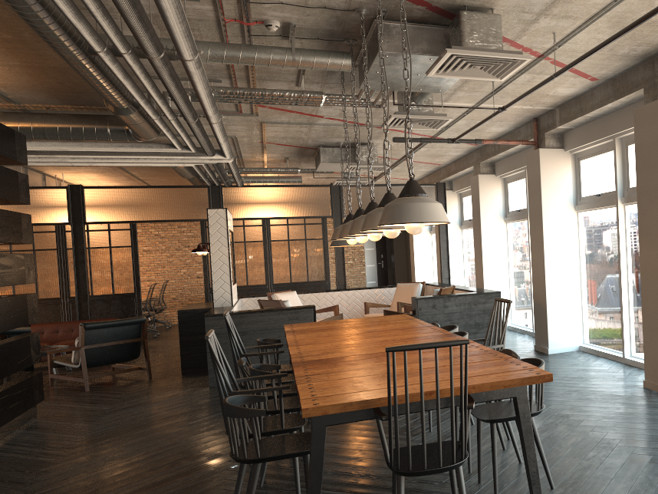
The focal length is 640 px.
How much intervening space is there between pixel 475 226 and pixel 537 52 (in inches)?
229

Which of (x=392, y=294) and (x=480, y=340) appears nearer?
(x=480, y=340)

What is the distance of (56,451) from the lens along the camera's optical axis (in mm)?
5981

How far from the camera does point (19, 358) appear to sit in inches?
277

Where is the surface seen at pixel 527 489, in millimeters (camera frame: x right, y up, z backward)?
(1098, -1411, -3537)

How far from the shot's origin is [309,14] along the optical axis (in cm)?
480

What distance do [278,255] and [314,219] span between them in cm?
98

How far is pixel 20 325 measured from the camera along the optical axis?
23.4ft

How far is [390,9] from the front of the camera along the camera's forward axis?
458 centimetres

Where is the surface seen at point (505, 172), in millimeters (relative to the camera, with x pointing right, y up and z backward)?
(2759, 1228, -10187)

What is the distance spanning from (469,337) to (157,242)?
10266 millimetres

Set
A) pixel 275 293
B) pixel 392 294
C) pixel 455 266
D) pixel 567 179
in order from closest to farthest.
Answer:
pixel 567 179 → pixel 275 293 → pixel 392 294 → pixel 455 266

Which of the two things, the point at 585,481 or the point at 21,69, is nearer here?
the point at 585,481

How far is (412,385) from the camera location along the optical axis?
3.06 meters

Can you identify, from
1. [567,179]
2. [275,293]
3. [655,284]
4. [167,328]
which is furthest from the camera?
[167,328]

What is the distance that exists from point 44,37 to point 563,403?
447 centimetres

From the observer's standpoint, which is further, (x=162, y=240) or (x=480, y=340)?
(x=162, y=240)

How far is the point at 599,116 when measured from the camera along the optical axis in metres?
6.84

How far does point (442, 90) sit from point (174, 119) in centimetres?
244

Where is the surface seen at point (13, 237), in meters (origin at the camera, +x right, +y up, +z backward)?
(-2.68, 0.07, -7.12)

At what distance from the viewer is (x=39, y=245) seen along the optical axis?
43.1 ft

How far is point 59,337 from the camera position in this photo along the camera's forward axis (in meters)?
11.4

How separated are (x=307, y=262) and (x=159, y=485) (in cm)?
889
